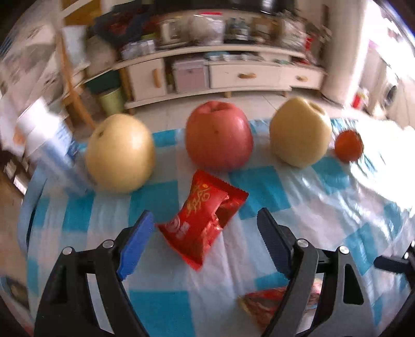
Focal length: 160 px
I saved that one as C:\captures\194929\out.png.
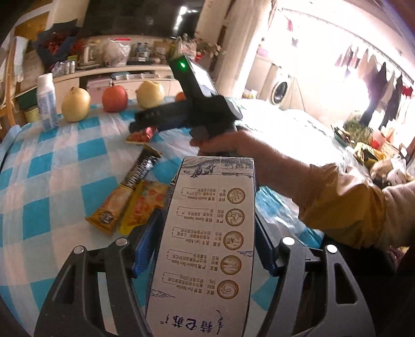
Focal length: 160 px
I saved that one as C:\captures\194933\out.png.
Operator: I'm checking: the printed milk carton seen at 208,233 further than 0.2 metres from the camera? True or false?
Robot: false
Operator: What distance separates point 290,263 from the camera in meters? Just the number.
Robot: 0.055
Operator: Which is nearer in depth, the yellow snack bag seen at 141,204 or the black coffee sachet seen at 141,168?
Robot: yellow snack bag
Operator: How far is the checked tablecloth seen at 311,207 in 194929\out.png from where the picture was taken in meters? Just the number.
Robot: 0.139
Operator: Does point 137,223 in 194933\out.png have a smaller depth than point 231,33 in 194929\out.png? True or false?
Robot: true
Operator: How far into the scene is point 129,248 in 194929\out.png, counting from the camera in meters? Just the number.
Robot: 0.071
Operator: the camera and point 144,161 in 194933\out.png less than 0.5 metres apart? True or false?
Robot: true
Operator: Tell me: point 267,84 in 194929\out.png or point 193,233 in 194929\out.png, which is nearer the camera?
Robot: point 193,233 in 194929\out.png
